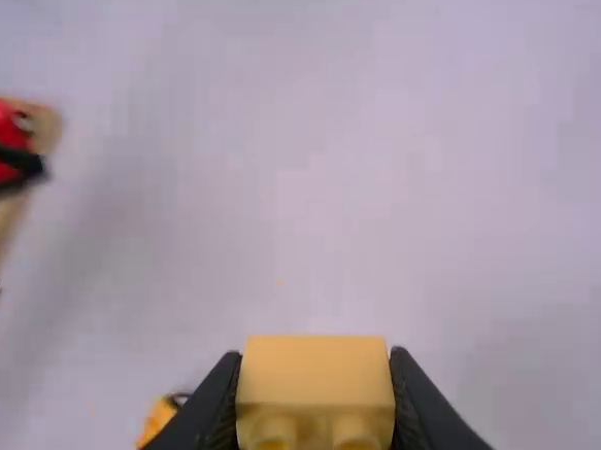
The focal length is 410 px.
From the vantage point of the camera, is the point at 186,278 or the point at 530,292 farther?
the point at 186,278

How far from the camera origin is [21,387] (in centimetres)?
37.8

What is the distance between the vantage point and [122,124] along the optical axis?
0.429 metres

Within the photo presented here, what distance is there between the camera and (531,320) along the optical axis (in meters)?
0.217

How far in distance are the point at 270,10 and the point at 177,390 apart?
0.344 meters

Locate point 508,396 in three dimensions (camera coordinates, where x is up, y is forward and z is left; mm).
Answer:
(-92, 211, -111)

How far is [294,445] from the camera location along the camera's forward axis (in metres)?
0.077

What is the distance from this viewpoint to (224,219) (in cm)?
33.1

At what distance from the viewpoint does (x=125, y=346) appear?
33.8 centimetres

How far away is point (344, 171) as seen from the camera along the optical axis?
0.296 m

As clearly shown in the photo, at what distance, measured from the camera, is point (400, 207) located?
26.9 cm

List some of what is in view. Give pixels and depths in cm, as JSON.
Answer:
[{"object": "yellow block", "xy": [314, 375], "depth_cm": 8.2}]

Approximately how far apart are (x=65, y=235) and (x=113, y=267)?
0.087 metres

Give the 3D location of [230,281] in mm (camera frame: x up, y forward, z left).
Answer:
(-43, 311, 53)

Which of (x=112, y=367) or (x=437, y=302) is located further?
(x=112, y=367)

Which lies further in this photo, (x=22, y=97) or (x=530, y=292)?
(x=22, y=97)

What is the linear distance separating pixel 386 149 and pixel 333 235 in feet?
0.235

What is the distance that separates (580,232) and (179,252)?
0.936ft
